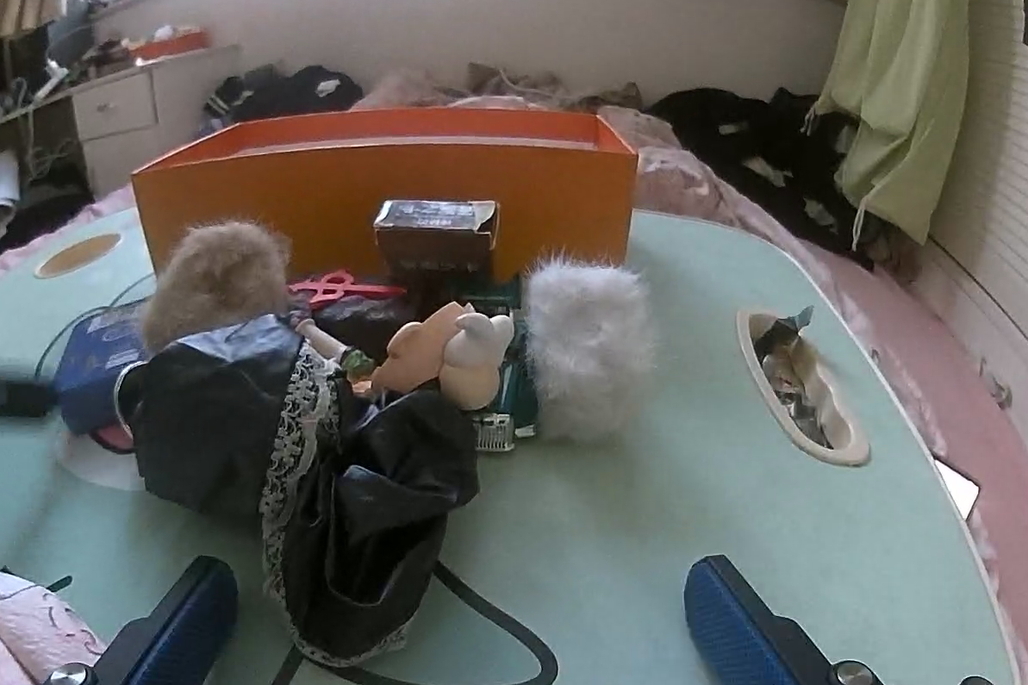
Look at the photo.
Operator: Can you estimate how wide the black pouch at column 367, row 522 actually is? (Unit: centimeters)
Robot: about 3.2 cm
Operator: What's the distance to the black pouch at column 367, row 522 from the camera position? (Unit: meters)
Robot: about 0.101 m
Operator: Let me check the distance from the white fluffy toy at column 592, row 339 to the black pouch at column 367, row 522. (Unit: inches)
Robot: about 3.0 in
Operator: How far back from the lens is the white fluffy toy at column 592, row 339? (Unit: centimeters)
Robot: about 13.7 cm
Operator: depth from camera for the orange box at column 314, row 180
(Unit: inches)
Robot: about 8.3 in
